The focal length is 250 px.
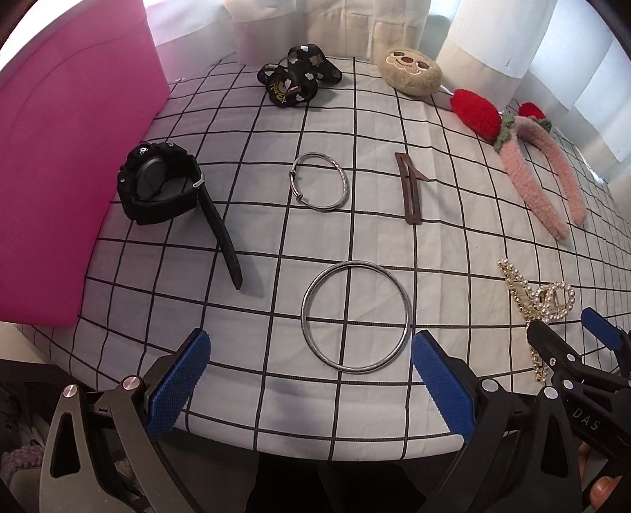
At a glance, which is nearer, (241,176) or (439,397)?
(439,397)

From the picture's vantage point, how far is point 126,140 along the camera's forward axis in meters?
0.18

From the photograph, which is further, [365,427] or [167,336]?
[167,336]

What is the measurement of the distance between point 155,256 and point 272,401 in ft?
0.46

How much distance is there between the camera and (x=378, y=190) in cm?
18.7

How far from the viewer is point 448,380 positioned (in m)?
0.07

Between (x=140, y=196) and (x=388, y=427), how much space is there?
0.24 m

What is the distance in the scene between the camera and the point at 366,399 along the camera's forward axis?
0.458 ft

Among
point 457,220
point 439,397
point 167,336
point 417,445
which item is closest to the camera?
point 439,397

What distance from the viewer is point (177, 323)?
0.504ft

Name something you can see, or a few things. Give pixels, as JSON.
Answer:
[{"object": "large bangle", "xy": [355, 316]}]

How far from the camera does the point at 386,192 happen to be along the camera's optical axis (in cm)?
18.6

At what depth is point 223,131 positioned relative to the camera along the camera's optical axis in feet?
0.68

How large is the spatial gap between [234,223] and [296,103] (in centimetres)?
14.0

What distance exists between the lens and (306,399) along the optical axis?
0.14m

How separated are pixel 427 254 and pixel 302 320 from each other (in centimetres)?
10.0

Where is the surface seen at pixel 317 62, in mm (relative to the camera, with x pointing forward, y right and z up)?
(200, 3, 198)

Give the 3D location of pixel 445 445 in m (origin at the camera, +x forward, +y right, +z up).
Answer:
(0.120, 0.092, -0.130)
